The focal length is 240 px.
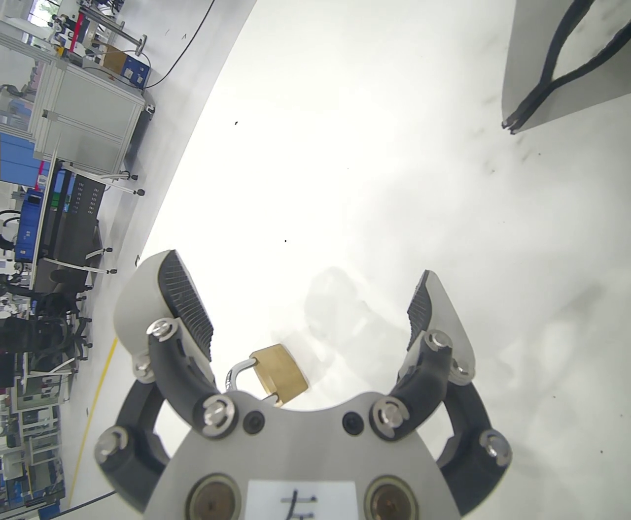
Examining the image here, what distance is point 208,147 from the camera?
0.975 ft

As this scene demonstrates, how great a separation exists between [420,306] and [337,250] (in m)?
0.088

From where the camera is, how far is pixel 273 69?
24.0 centimetres

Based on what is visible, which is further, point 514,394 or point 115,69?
point 115,69

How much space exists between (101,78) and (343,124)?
10.236 feet

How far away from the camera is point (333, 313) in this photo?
18.3 cm

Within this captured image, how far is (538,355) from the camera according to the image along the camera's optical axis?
11.5cm

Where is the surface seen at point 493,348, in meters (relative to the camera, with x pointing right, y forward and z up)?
(0.104, 0.126, -0.050)

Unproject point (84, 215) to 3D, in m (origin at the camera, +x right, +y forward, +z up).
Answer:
(-2.214, 2.218, 0.443)

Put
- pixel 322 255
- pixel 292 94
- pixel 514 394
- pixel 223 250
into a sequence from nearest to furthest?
pixel 514 394 → pixel 322 255 → pixel 292 94 → pixel 223 250

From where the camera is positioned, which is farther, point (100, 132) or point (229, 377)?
point (100, 132)

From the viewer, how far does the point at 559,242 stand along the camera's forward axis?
112 millimetres

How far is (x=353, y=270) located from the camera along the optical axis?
176 mm

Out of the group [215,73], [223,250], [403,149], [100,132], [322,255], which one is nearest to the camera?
[403,149]

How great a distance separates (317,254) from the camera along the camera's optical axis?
195 millimetres

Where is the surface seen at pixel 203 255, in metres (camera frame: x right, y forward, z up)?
(-0.126, 0.286, 0.005)

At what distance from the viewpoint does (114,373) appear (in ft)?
8.083

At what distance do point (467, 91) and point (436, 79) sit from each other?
0.077ft

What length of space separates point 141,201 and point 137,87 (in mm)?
1574

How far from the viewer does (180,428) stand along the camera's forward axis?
293 mm

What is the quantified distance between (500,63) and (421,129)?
5.7 centimetres

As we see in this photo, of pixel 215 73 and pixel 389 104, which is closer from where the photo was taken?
pixel 389 104

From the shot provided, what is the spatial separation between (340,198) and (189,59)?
9.160 feet
